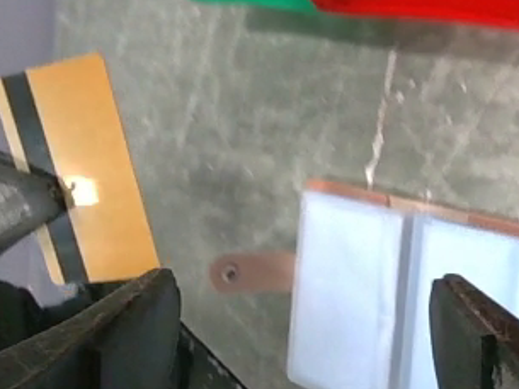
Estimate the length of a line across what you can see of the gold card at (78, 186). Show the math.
Physical span ≈ 8.4 cm
Edge pixels: (45, 66), (105, 280)
Apparent span = √((105 - 45)² + (280 - 66)²) = 222 px
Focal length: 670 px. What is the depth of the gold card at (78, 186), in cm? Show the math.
Distance = focal length · physical span / apparent span = 670 · 8.4 / 222 = 25.4 cm
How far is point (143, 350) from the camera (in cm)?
11.6
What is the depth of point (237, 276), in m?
0.389
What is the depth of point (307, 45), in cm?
34.4
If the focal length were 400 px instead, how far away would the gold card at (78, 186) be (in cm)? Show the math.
Distance = focal length · physical span / apparent span = 400 · 8.4 / 222 = 15.1 cm
